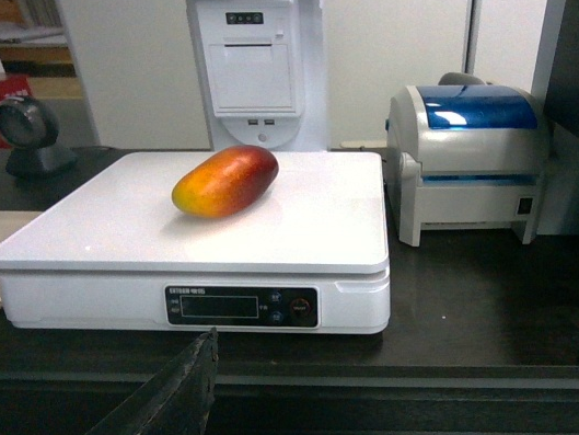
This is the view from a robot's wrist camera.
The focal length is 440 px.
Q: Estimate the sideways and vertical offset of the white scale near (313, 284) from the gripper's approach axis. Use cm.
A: Left: 4.7 cm, down: 15.0 cm.
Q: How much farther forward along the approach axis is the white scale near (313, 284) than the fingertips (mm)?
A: 237 mm.
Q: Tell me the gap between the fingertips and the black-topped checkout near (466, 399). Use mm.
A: 338 mm.
